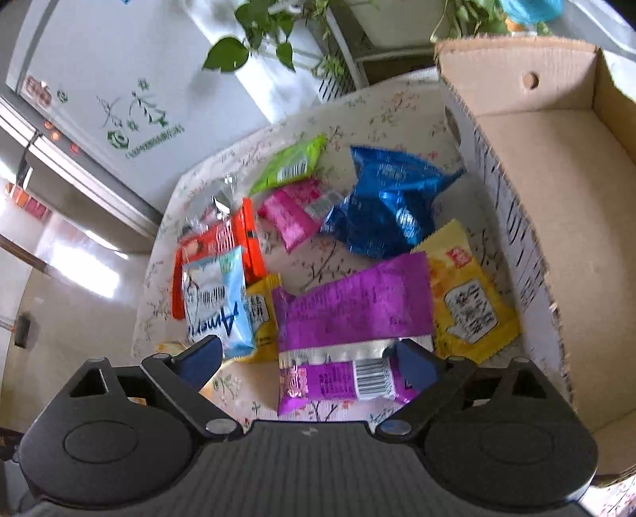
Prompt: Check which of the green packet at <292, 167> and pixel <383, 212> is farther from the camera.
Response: The green packet at <292, 167>.

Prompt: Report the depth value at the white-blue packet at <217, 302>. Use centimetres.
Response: 21.2 cm.

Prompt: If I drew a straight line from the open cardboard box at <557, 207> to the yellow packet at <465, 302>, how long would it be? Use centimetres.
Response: 11.3 cm.

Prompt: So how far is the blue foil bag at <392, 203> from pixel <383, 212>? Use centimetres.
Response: 0.9 cm.

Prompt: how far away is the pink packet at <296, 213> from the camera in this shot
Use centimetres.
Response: 25.5 cm.

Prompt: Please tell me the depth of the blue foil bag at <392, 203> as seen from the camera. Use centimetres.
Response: 18.3 cm.

